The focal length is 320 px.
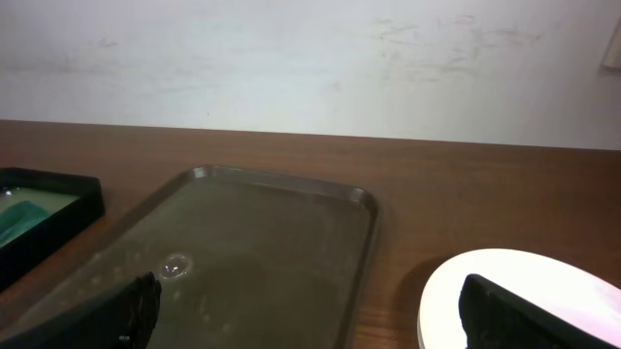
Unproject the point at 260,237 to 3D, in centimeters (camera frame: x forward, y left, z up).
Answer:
(36.9, 5.5, -7.5)

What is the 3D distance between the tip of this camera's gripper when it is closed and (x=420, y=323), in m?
0.192

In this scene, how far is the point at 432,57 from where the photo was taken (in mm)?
537

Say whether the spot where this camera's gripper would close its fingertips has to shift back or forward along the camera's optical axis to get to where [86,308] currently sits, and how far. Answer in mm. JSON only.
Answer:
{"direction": "back", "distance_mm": 27}

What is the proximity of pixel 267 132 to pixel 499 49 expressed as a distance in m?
0.439

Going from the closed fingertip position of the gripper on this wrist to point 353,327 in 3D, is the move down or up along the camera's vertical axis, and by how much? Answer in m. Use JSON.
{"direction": "down", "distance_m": 0.095}

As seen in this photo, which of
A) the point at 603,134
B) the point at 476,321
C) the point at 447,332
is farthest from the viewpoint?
the point at 603,134

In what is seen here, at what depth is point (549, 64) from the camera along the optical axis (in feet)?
1.681

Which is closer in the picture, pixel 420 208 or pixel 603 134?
pixel 420 208

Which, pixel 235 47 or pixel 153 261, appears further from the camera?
pixel 235 47

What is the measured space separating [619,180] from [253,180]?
0.549 meters

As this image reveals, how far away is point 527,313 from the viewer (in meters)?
0.068

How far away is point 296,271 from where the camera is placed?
321 mm

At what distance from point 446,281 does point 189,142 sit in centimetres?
51.1

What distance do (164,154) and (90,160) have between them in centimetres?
12.7

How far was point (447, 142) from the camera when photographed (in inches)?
23.46

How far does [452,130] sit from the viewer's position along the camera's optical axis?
1.941ft

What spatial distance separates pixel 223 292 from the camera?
300 millimetres

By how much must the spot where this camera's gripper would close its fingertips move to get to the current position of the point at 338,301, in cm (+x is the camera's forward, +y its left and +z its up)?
(19.3, -2.8, -8.3)

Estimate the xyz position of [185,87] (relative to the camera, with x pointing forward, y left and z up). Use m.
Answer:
(0.637, 0.247, 0.174)

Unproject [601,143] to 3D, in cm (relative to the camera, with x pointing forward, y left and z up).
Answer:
(55.7, -52.4, 5.3)

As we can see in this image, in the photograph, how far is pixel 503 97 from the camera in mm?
548

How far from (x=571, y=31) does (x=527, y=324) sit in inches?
24.01

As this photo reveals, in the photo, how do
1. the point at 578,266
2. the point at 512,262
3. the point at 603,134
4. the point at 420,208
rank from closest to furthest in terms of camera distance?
1. the point at 512,262
2. the point at 578,266
3. the point at 420,208
4. the point at 603,134

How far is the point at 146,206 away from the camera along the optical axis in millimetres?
425

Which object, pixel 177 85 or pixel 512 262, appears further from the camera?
pixel 177 85

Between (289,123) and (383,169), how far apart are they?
0.226 metres
